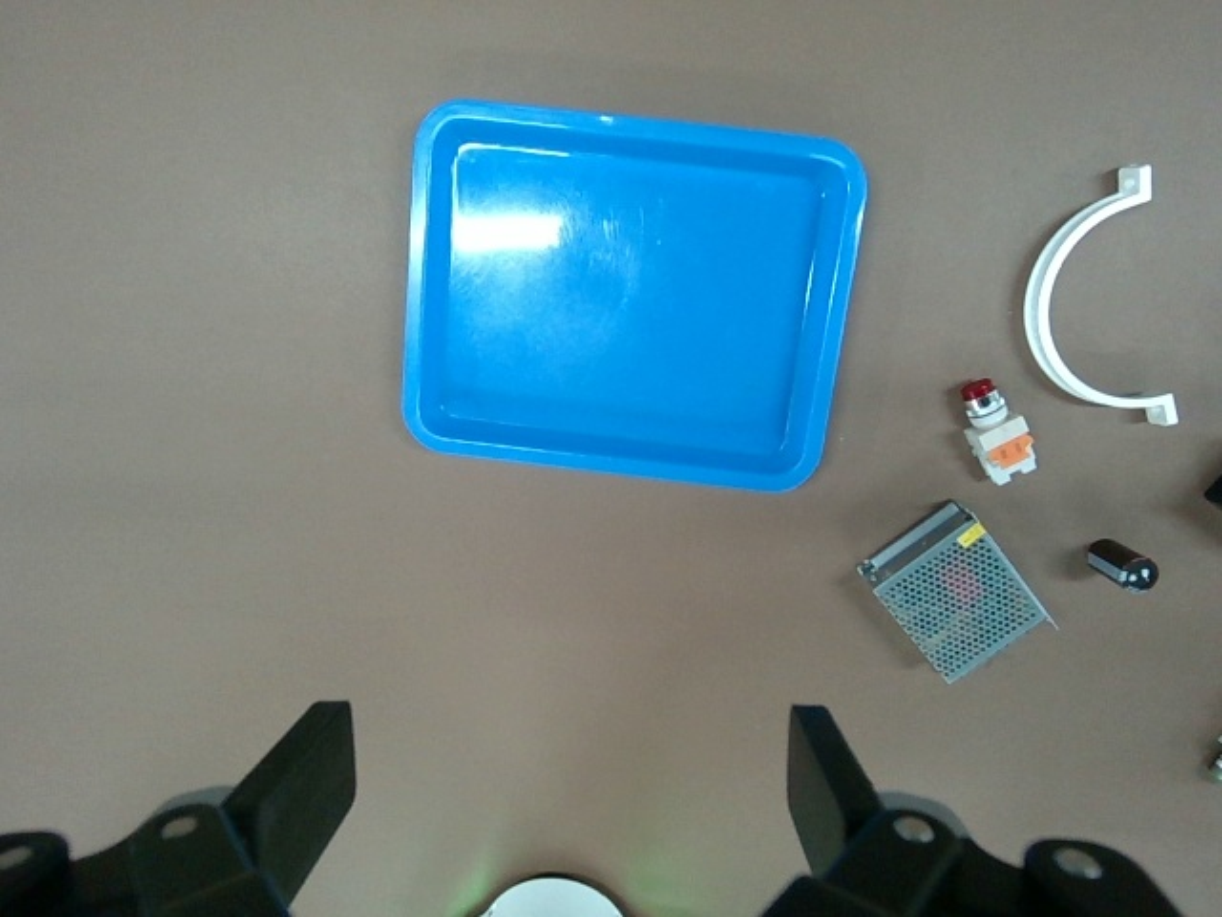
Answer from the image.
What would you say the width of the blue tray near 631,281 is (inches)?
Around 13.1 inches, I'd say.
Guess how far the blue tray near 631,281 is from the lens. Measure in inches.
The depth is 22.9 inches.
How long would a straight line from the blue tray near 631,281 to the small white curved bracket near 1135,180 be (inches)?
It's about 14.8 inches.
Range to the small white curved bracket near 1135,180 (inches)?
I'd estimate 21.1 inches.
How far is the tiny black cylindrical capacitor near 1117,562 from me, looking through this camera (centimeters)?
Depth: 58.7 centimeters.
